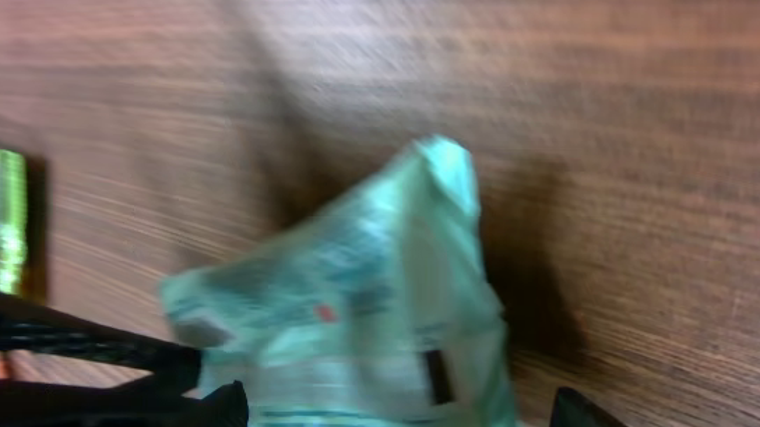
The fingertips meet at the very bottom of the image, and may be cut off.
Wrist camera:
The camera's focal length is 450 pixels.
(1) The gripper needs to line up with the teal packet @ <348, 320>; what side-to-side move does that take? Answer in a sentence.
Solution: The TCP must translate sideways to align with the teal packet @ <348, 320>, by 1.1 cm to the left.
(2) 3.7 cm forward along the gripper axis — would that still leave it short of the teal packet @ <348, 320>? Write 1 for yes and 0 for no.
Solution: 0
